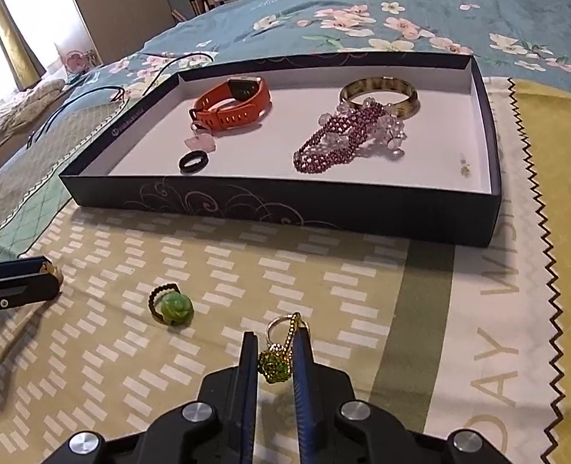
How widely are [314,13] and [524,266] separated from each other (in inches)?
30.18

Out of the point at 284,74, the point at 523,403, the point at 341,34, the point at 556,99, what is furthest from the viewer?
the point at 341,34

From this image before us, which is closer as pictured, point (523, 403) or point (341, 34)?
point (523, 403)

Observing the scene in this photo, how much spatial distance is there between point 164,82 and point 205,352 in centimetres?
30.3

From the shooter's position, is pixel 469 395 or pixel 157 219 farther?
pixel 157 219

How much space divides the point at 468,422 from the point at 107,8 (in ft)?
9.322

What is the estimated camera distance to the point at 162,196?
0.711ft

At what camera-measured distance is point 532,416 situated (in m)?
0.096

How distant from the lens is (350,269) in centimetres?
16.7

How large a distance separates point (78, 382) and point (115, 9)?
2778 mm

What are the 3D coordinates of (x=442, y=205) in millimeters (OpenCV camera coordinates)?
(68, -12, 149)

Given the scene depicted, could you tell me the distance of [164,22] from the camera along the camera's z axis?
249.1 cm

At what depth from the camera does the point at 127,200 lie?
0.774 ft

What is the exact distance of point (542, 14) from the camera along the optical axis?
74.3cm

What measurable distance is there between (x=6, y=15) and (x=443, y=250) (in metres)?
2.795

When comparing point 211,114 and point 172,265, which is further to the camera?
point 211,114

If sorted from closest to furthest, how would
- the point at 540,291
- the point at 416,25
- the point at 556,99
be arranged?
the point at 540,291, the point at 556,99, the point at 416,25

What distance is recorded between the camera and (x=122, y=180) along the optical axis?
0.219 meters

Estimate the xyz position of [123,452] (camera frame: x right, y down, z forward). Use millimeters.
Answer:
(-37, 51, 67)

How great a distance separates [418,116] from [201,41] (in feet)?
3.372

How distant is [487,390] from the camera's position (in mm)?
110

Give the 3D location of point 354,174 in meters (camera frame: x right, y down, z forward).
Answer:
(0.041, -0.035, 0.214)

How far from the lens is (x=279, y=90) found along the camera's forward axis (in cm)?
32.5
